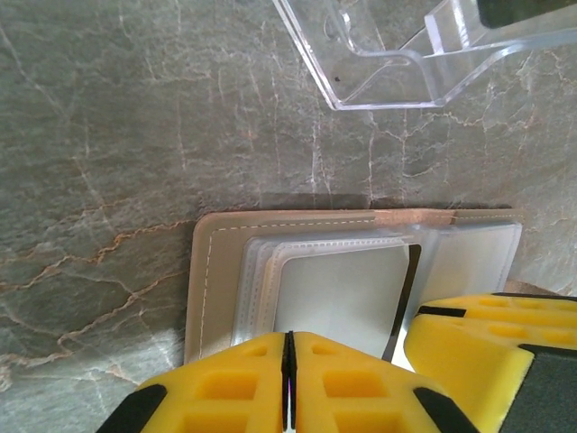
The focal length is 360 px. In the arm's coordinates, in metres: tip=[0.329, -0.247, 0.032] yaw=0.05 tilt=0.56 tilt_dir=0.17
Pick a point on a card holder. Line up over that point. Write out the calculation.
Card holder: pixel (215, 271)
Where the gripper would land: (271, 328)
Error right in the image ~ -0.012 m
Error up in the image ~ 0.021 m
Image right, in the arm's axes = (cos(yaw), sin(yaw)) = (cos(0.05), sin(0.05)) = (0.999, 0.050)
Image up, in the arm's axes = (-sin(yaw), cos(yaw)) = (-0.050, 0.999)
Move = error right * image right + error up * image up = -0.012 * (0.999, 0.050) + 0.021 * (-0.050, 0.999) = (-0.013, 0.020) m
New position = tip + move = (0.329, -0.247) + (-0.013, 0.020) = (0.316, -0.227) m
Length of the move = sqrt((-0.013)**2 + 0.020**2) = 0.024 m
Already lined up (within 0.02 m)? 0.024 >= 0.02, so no
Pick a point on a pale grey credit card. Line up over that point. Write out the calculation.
Pale grey credit card: pixel (343, 289)
Where the gripper would land: (271, 328)
Error right in the image ~ 0.026 m
Error up in the image ~ 0.005 m
Image right, in the arm's axes = (cos(yaw), sin(yaw)) = (cos(0.05), sin(0.05)) = (0.999, 0.050)
Image up, in the arm's axes = (-sin(yaw), cos(yaw)) = (-0.050, 0.999)
Move = error right * image right + error up * image up = 0.026 * (0.999, 0.050) + 0.005 * (-0.050, 0.999) = (0.026, 0.006) m
New position = tip + move = (0.329, -0.247) + (0.026, 0.006) = (0.355, -0.241) m
Length of the move = sqrt(0.026**2 + 0.006**2) = 0.027 m
Already lined up (within 0.02 m)? 0.027 >= 0.02, so no
